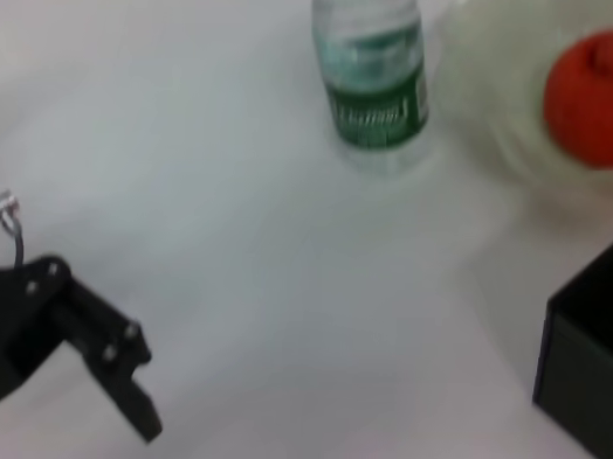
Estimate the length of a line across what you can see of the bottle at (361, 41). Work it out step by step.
Actual span ≈ 5.9 cm
Opposite edges: (314, 47), (422, 34)
Apparent span = √((422 - 314)² + (47 - 34)²) = 109 px
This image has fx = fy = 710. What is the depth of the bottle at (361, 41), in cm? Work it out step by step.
Depth = focal length × actual span / apparent span = 710 × 5.9 / 109 = 38.4 cm
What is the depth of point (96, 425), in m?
0.396
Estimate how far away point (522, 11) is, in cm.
46.6
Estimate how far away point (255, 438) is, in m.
0.369
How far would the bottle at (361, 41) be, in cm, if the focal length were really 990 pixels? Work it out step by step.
Depth = focal length × actual span / apparent span = 990 × 5.9 / 109 = 53.6 cm
